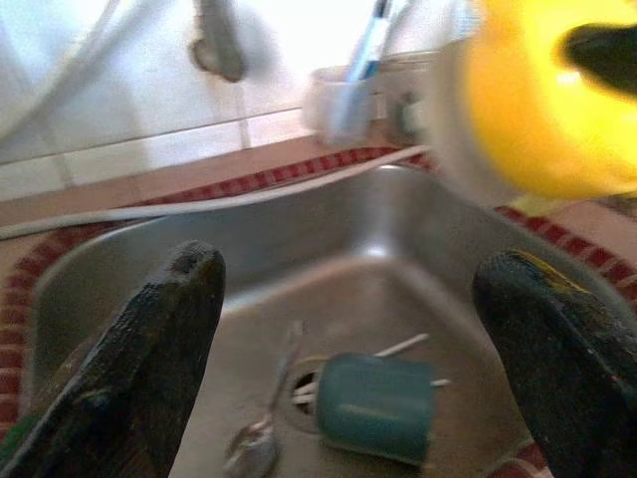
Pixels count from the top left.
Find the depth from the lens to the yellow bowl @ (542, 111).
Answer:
16.4cm.
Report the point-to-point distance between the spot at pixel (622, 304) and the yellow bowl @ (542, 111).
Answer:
20.5cm.
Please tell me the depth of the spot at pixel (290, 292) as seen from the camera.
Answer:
48.5cm.
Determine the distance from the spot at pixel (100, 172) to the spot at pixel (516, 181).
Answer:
38.2cm.
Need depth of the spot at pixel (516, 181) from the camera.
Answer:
19.0cm.
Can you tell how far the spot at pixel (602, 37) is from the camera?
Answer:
15.3cm.
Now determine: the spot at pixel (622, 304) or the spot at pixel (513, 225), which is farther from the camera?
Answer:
The spot at pixel (513, 225).
